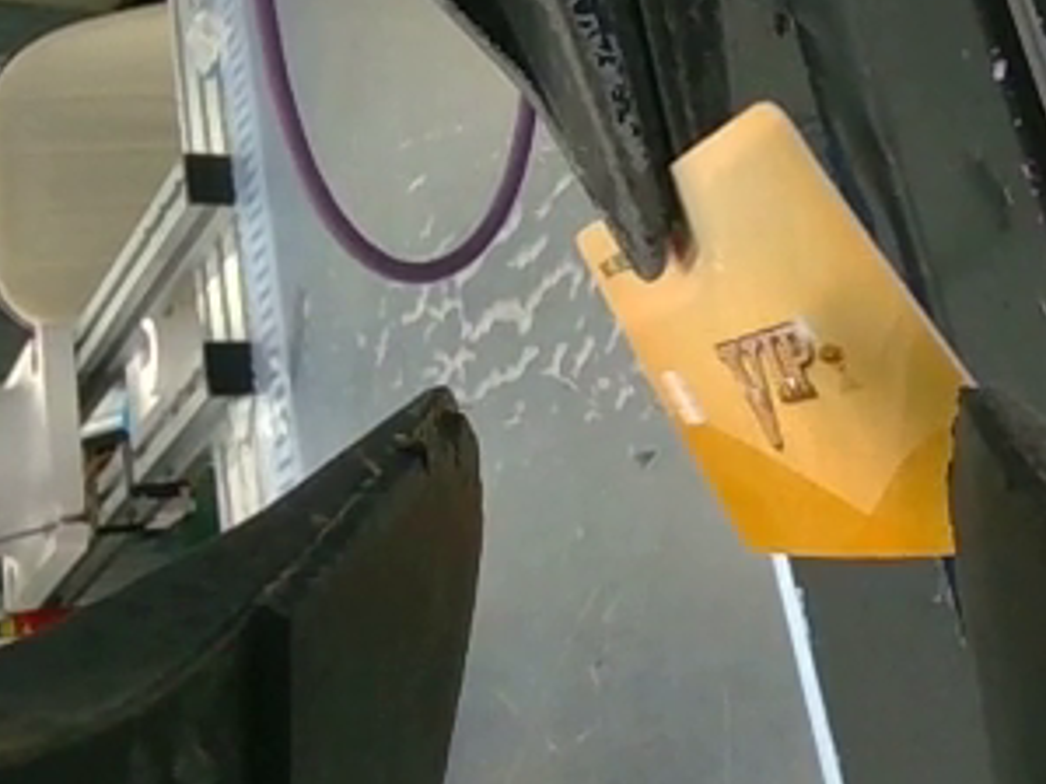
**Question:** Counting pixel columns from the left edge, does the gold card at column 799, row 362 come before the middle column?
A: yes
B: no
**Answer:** B: no

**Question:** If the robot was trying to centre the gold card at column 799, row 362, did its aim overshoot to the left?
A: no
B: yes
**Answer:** B: yes

